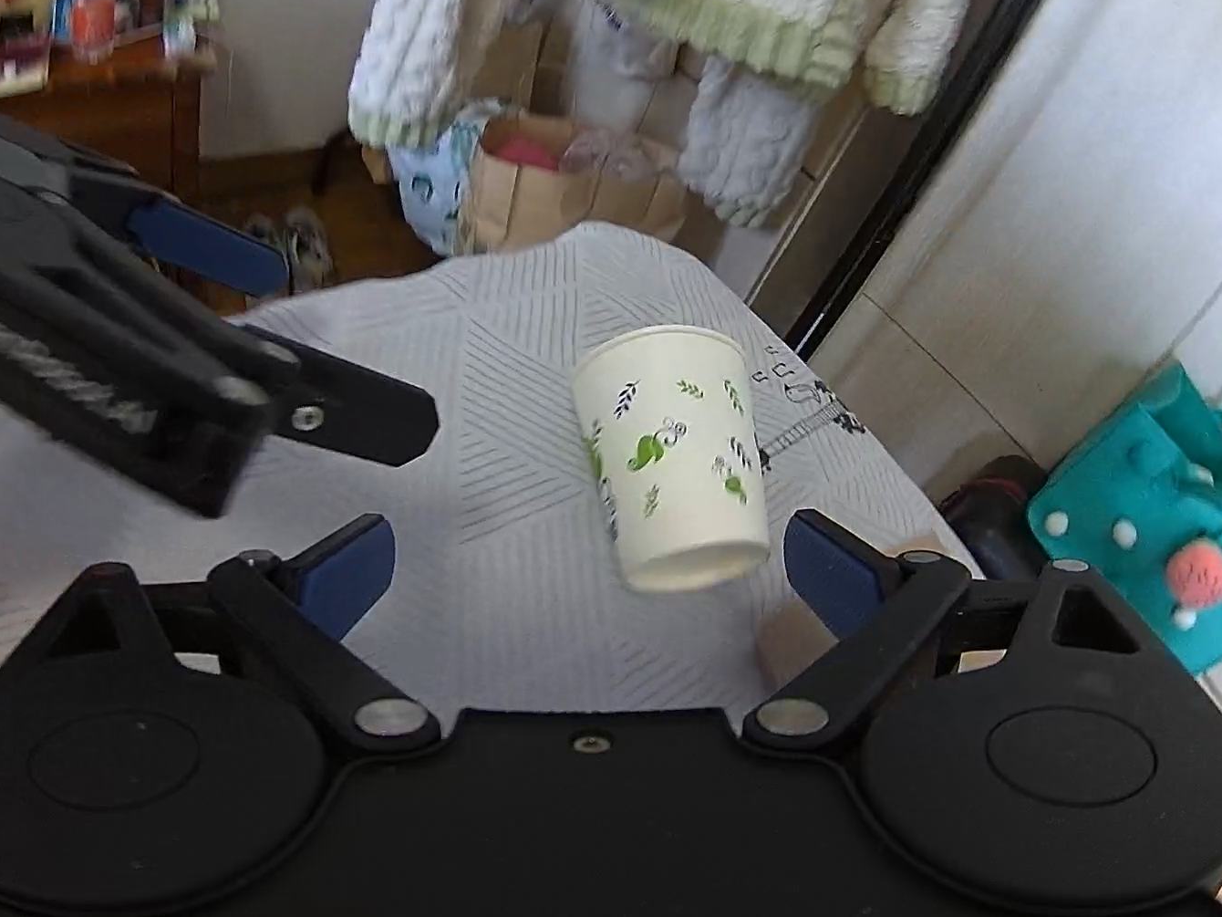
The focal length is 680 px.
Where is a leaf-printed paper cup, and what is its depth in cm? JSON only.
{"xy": [664, 401], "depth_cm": 23.0}
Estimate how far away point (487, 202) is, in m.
0.91
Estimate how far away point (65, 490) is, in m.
0.18
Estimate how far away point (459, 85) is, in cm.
80.2
